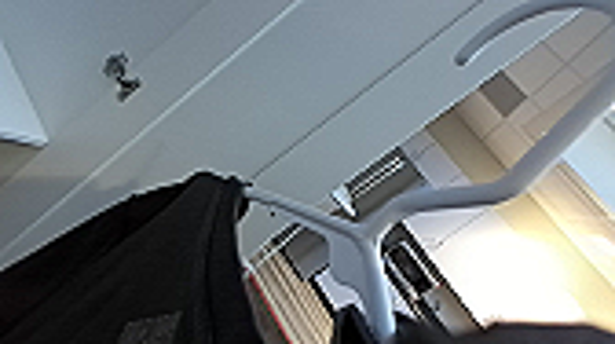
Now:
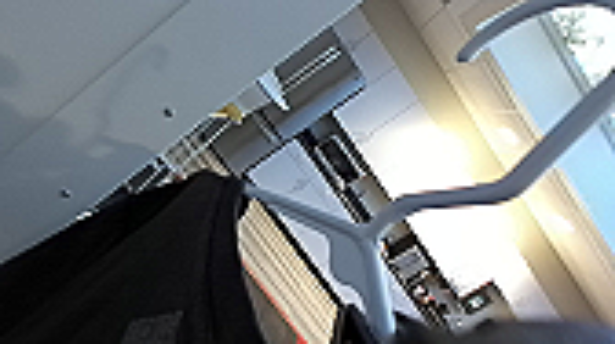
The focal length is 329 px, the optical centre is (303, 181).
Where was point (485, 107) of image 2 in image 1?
[568, 212]
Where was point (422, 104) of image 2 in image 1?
[495, 209]
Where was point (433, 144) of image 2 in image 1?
[514, 251]
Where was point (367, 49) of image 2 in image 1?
[432, 159]
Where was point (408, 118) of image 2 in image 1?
[481, 224]
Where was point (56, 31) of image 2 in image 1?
[217, 166]
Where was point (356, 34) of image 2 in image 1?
[420, 146]
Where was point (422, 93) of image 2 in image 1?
hidden
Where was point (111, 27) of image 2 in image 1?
[247, 163]
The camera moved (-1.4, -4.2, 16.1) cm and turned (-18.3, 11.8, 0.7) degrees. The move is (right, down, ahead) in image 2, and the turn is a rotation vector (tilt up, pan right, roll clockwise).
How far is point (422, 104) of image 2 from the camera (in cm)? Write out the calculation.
Same point in image 1: (495, 209)
Lens distortion: small
With the camera's turn undone = (495, 209) rotated by (18.3, -11.8, -0.7) degrees = (416, 103)
Disparity in x = 416 - 422 = -6 px, too small to triangulate
Depth ≈ 359.3 cm
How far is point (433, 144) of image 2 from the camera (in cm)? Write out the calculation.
Same point in image 1: (514, 251)
Lens distortion: small
With the camera's turn undone = (514, 251) rotated by (18.3, -11.8, -0.7) degrees = (426, 141)
Disparity in x = 426 - 433 = -7 px, too small to triangulate
Depth ≈ 368.8 cm
